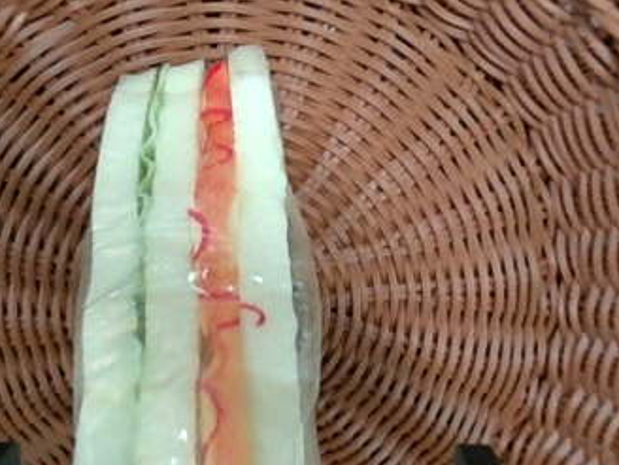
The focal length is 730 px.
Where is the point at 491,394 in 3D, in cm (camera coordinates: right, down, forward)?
(6.2, 5.5, 25.2)

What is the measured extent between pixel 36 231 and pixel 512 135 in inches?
6.30

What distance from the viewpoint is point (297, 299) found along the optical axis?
0.16 m

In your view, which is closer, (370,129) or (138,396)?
(138,396)

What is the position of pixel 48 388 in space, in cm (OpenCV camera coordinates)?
(-8.9, 5.3, 24.8)

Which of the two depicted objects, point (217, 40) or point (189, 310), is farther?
point (217, 40)

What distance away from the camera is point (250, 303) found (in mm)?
160

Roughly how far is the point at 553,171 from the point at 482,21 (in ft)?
0.18

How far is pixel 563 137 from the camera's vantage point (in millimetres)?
231

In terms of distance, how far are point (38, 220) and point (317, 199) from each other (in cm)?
9.3

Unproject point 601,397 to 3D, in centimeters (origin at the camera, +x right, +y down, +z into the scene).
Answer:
(9.3, 5.3, 23.6)

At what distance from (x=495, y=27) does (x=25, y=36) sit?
147 millimetres

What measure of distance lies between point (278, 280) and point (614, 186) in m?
0.12

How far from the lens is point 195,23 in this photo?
0.23 meters

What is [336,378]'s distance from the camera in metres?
0.25

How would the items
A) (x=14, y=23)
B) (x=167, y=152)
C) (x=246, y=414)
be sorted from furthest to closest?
(x=14, y=23) → (x=167, y=152) → (x=246, y=414)

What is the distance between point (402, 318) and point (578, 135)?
0.267 feet

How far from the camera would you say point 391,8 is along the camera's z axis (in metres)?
0.23

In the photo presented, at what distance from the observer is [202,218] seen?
0.17m

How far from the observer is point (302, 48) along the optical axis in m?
0.23

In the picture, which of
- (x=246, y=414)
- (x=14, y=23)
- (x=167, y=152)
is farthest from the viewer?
(x=14, y=23)

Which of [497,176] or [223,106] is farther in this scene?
[497,176]

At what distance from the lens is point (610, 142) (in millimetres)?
217
